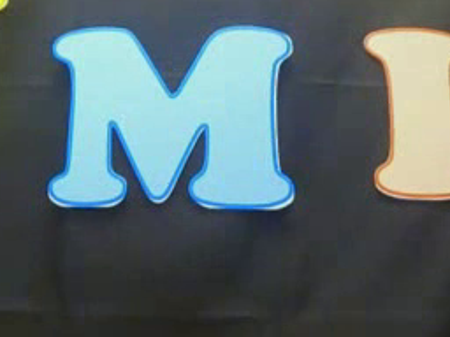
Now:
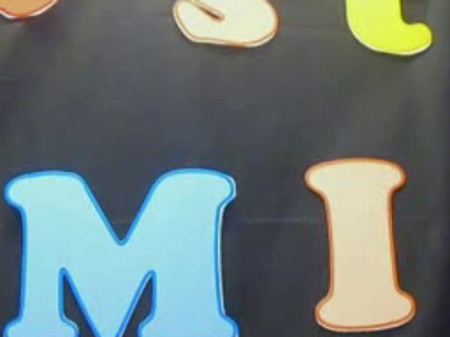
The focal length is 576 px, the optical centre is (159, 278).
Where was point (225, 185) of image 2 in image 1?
[282, 42]
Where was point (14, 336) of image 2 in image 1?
[60, 191]
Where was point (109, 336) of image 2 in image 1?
[159, 190]
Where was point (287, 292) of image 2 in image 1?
[345, 155]
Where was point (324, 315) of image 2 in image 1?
[383, 180]
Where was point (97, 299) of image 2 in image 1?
[147, 152]
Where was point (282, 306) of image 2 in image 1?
[339, 169]
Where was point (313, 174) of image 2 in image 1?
[372, 40]
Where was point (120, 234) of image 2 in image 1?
[172, 87]
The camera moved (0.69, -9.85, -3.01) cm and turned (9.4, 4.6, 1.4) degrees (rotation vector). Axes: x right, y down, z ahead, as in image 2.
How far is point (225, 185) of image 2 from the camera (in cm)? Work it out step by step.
Match in image 1: (282, 42)
Lens distortion: too large to triangulate
Depth ≈ 85.6 cm
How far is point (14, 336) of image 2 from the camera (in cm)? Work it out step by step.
Match in image 1: (60, 191)
Lens distortion: too large to triangulate
Depth ≈ 84.2 cm
